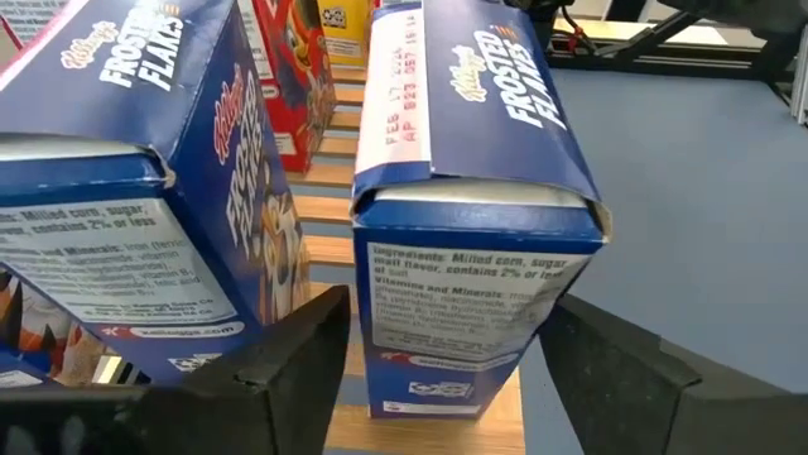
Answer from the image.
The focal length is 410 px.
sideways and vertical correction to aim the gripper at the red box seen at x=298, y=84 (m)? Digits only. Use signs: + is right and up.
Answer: [-0.067, 0.055]
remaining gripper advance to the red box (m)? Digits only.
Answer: 0.129
